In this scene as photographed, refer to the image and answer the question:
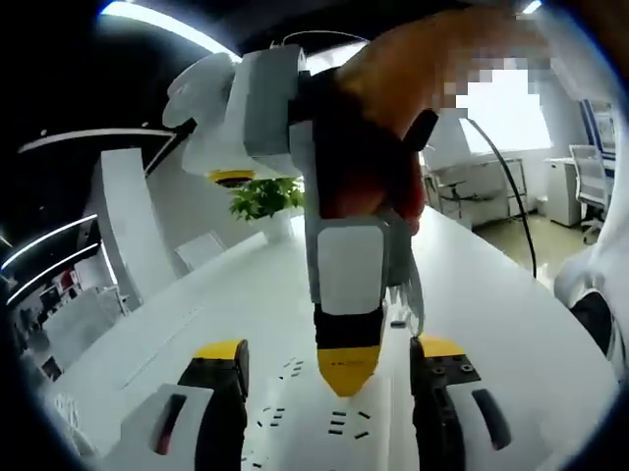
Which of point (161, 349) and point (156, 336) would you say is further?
point (156, 336)

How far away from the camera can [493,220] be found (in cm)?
177.7

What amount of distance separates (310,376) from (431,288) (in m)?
0.175

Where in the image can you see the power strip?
(343, 427)

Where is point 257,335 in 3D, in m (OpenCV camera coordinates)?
(-0.089, 0.120, 0.251)

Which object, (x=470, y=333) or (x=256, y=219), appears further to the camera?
(x=256, y=219)

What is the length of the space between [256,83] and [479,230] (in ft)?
8.328

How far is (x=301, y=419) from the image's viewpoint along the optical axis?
0.093 m

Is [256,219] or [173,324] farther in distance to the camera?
[256,219]

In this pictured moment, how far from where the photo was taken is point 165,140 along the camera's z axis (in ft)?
7.308

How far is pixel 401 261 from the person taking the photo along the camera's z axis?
0.082 metres

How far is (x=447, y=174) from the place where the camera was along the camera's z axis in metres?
1.811

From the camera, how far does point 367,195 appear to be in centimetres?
6.9

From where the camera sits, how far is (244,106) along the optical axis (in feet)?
0.207

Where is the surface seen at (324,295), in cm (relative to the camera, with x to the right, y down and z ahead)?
(0.0, 1.7, 6.8)

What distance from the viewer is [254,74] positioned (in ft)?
0.194

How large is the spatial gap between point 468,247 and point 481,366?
0.231 metres

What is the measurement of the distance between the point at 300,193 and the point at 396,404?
86.8cm
